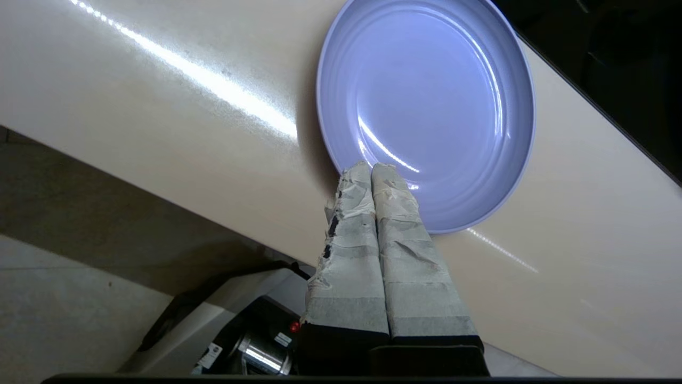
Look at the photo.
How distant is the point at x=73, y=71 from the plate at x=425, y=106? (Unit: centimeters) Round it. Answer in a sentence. As the crow flies, the plate at x=425, y=106 to the point at x=73, y=71 is 24 cm.
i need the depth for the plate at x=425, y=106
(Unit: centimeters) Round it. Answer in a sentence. The estimated depth of the plate at x=425, y=106 from the camera is 28 cm.
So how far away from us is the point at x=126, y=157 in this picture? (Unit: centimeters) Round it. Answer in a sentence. Looking through the camera, the point at x=126, y=157 is about 21 cm away.
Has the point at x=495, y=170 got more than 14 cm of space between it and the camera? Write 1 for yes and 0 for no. 1
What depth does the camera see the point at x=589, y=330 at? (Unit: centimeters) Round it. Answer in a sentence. In this image, the depth of the point at x=589, y=330 is roughly 38 cm.
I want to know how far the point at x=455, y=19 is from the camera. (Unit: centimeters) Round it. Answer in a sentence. The image puts the point at x=455, y=19 at a depth of 28 cm.
